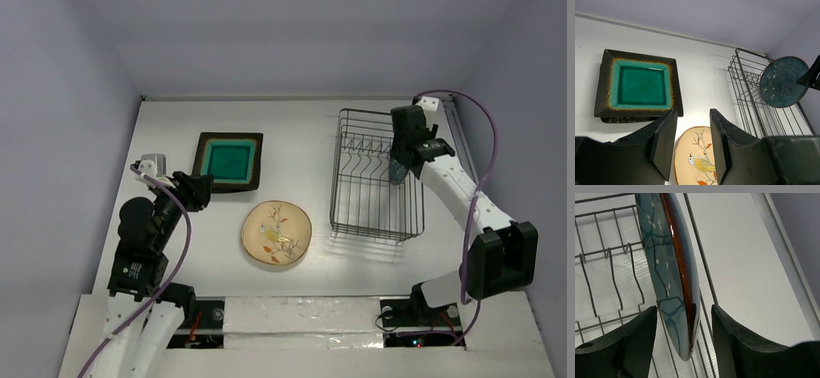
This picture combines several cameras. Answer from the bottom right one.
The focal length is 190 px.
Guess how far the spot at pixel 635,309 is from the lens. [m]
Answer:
Somewhere near 0.309 m.
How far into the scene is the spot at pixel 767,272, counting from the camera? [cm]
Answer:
The camera is 36.8 cm from the spot at pixel 767,272.
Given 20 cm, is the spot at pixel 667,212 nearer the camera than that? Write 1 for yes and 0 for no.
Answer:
1
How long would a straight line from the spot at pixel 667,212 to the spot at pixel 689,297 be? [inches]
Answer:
Best guess: 1.8 in.
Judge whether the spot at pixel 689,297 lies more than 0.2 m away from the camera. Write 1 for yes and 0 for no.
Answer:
0
